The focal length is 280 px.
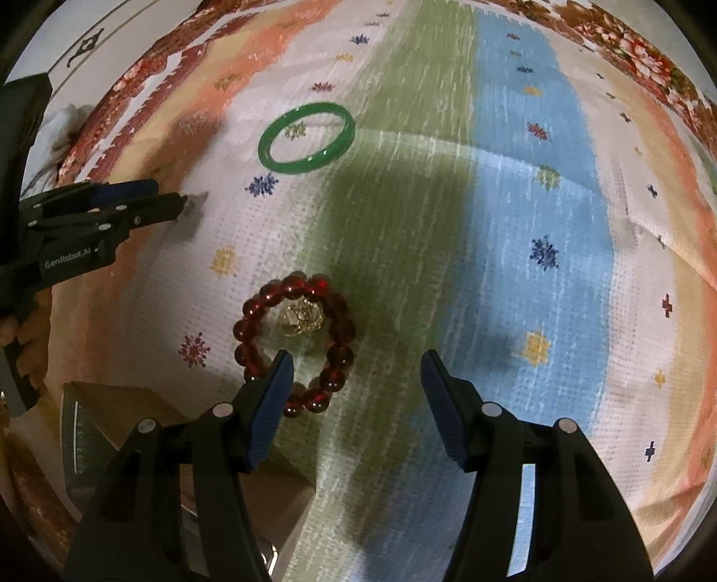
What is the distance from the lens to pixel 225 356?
0.472 feet

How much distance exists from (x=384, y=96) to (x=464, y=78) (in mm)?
85

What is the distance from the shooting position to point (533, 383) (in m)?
0.121

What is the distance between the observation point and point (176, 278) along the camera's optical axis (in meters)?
0.160

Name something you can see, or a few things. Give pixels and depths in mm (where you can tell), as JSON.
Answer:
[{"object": "red bead bracelet", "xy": [293, 344]}, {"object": "box", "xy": [112, 416]}, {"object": "gold charm", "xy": [301, 318], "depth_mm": 146}]

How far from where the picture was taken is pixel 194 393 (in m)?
0.139

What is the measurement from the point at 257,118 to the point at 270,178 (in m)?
0.080

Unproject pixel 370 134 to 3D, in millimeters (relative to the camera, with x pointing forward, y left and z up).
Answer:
(173, -9, 110)

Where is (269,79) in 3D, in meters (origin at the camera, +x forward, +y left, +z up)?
(0.210, 0.092, 0.215)

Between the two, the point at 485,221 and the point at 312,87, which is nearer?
the point at 485,221

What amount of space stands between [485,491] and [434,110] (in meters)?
0.229

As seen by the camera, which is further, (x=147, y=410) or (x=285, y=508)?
(x=147, y=410)

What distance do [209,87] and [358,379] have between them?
13.81 inches

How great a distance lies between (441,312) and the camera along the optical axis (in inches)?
5.45

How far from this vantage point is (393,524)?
0.353 ft

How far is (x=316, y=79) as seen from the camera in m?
0.201

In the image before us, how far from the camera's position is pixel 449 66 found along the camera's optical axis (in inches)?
7.54

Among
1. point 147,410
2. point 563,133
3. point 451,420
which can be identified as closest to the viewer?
point 451,420
